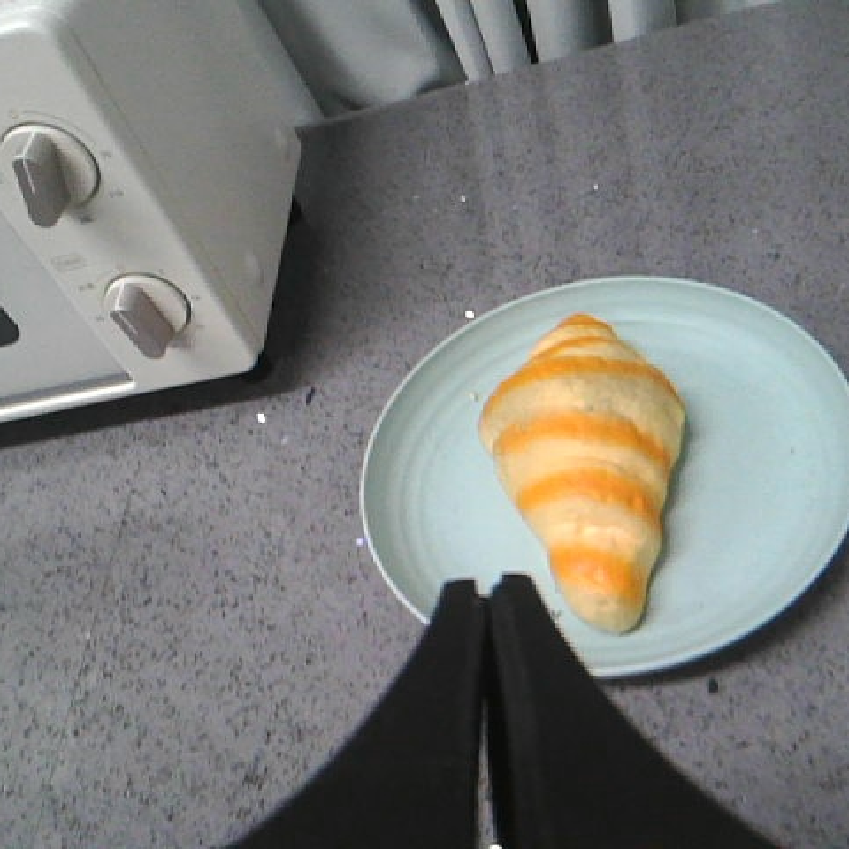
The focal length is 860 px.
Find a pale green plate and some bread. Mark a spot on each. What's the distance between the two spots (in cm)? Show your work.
Pale green plate: pixel (766, 487), depth ~ 34.5 cm
Bread: pixel (582, 428), depth ~ 33.1 cm
Gap across the image ~ 7.8 cm
Depth gap = 34.5 - 33.1 = 1.4 cm
Distance = sqrt(gap across the image**2 + depth gap**2) = sqrt(7.8**2 + 1.4**2) = 7.9 cm
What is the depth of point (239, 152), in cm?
45.6
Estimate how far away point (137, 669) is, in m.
0.360
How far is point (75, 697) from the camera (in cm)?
35.8
